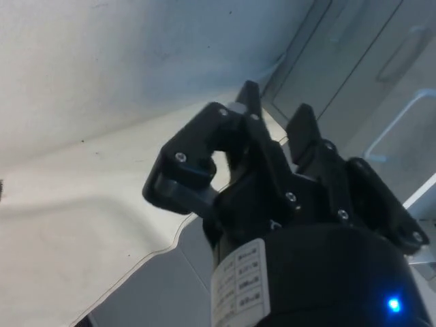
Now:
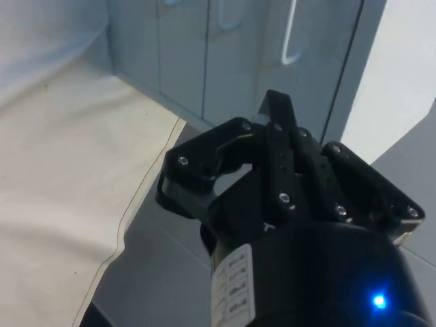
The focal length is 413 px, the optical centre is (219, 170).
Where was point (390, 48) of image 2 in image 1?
out of view
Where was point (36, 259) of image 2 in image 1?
[115, 235]
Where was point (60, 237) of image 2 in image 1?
[141, 222]
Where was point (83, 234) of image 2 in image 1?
[157, 225]
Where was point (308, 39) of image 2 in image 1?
out of view
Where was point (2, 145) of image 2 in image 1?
[160, 135]
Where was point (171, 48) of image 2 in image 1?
[348, 110]
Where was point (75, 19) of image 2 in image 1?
[266, 51]
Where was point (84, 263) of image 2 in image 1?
[140, 249]
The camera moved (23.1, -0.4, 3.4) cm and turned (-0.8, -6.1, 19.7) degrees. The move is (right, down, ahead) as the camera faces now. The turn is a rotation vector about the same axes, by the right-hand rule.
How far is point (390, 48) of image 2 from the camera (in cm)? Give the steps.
Match in image 1: out of view, so can't triangulate
Depth: about 32.1 cm
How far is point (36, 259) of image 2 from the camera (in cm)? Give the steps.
Match in image 1: (115, 235)
Lens distortion: small
Without the rotation = (115, 235) rotated by (0.8, 6.1, -19.7) degrees = (186, 251)
Disparity in x = 186 - 36 = 150 px
Pixels from centre = 186 - 219 = -33 px
Depth = (focal length * move right - pixels from centre * move ahead) / disparity = (413 * 23.1 - (-33) * 3.4) / 150 = (9540.3 - (-112.2)) / 150 = 9652.5 / 150 = 64.3 cm
